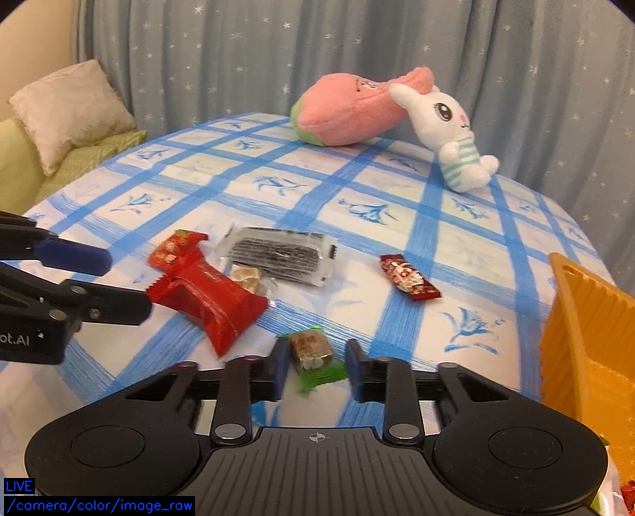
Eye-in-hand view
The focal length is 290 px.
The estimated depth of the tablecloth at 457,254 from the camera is 0.26 m.
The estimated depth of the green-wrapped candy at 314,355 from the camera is 0.13 m.
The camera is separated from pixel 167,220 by 0.26 m.
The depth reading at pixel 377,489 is 0.04 m.
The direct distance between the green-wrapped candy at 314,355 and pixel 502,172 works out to 0.61 m.
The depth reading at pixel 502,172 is 0.52 m.
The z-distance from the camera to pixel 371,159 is 0.44 m.
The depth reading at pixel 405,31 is 0.50 m.
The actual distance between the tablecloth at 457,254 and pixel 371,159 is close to 0.25 m.
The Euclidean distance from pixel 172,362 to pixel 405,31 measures 0.77 m.
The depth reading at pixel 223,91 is 0.70 m.
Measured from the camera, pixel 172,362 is 0.15 m away.
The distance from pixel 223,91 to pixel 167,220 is 0.66 m.
